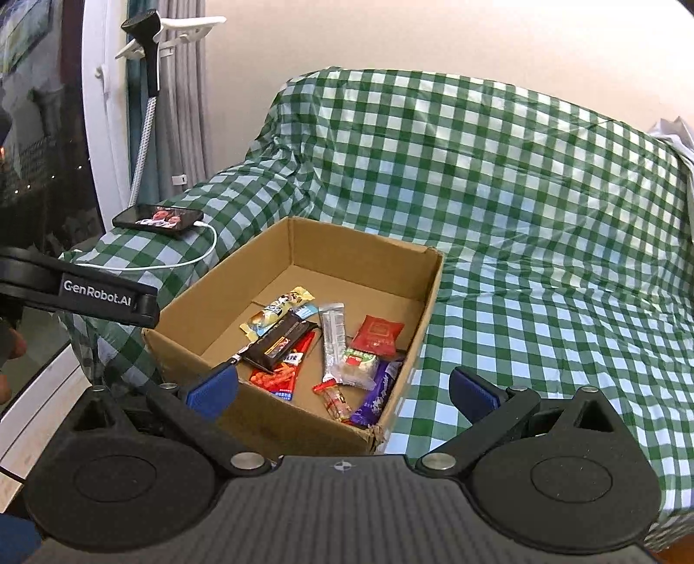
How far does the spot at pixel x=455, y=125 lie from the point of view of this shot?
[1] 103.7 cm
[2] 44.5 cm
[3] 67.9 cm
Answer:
3
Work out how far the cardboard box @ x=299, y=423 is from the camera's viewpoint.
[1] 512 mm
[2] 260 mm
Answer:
2
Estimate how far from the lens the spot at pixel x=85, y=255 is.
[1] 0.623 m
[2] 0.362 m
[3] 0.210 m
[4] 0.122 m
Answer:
2
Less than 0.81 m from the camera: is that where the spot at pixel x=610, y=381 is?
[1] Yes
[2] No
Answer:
1
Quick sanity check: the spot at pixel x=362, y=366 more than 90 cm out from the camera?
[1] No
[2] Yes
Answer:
1
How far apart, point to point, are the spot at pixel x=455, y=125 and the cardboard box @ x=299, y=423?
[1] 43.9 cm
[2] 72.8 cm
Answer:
2
